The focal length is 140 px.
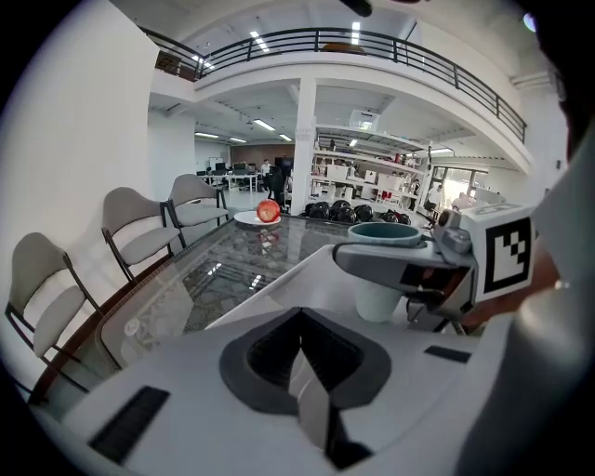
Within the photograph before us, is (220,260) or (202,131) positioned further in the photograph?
(202,131)

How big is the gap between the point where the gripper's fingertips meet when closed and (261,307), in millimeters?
101

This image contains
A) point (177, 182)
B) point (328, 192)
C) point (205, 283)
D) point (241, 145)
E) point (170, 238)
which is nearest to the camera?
point (205, 283)

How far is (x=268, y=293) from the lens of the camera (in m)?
0.204

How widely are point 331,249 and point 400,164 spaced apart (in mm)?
2471

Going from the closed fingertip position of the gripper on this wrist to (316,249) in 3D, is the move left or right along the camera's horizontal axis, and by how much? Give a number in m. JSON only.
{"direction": "right", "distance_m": 0.041}

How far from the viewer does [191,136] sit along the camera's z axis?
3.011m

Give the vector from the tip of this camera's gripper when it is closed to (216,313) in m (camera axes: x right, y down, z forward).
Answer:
(-0.133, 0.060, 0.072)

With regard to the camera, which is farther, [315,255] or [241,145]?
[241,145]

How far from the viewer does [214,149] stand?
4715 mm

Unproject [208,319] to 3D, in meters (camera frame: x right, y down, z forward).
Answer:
(-0.132, 0.118, 0.170)

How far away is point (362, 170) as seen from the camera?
565.0cm

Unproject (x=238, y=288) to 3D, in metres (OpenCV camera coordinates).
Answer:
(-0.107, 0.088, 0.233)

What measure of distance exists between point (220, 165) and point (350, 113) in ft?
16.598

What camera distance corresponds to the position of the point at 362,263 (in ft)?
0.348

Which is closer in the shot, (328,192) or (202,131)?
(328,192)

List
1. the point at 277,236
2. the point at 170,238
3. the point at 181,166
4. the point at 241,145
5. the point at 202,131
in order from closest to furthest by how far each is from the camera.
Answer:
the point at 277,236 → the point at 170,238 → the point at 181,166 → the point at 202,131 → the point at 241,145

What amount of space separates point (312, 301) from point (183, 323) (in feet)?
0.641

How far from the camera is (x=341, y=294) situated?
223 mm

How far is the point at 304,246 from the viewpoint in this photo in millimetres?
378

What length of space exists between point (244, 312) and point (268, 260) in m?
0.152

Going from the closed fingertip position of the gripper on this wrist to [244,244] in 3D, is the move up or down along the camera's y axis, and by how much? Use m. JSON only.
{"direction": "up", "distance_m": 0.039}

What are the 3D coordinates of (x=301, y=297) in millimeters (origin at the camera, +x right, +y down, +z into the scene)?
(5, 91, 209)

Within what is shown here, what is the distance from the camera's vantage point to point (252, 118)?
3.576 meters

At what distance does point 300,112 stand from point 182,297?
249.0cm

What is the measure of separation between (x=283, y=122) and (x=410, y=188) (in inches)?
170.43

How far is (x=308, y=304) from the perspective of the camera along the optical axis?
199 mm
